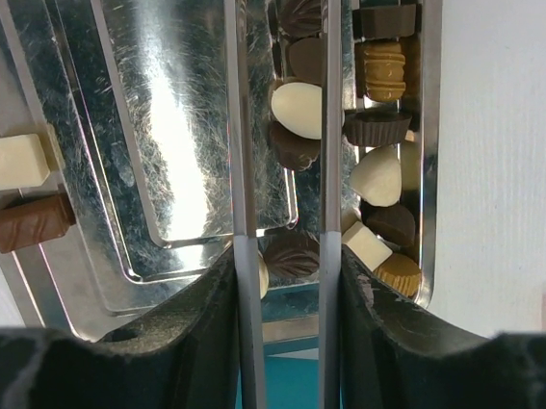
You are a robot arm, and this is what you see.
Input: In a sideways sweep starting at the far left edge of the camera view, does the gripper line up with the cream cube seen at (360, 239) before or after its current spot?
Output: after
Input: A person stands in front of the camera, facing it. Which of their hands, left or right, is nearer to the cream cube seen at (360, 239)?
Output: left
